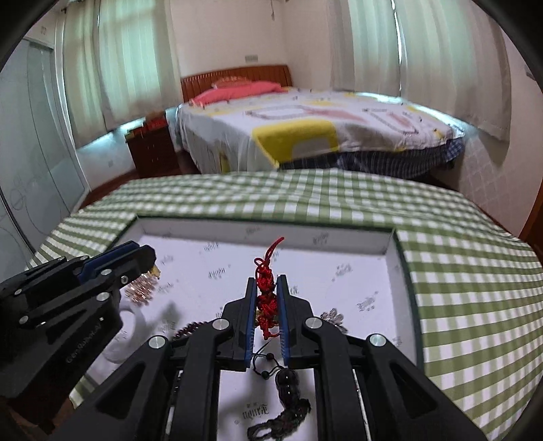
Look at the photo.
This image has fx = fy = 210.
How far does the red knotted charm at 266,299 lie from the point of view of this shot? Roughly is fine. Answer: about 110 mm
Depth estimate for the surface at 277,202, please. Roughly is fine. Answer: about 278 mm
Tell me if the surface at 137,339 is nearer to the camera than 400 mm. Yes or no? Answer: yes
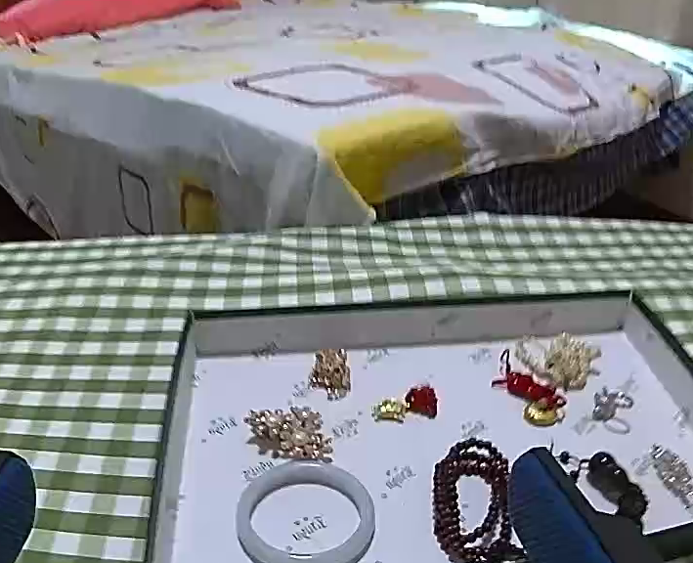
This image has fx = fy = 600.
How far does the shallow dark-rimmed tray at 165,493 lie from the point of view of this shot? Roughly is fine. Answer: about 276 mm
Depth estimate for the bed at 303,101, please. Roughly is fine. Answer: about 753 mm
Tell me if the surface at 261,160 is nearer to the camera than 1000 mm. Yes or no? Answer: yes
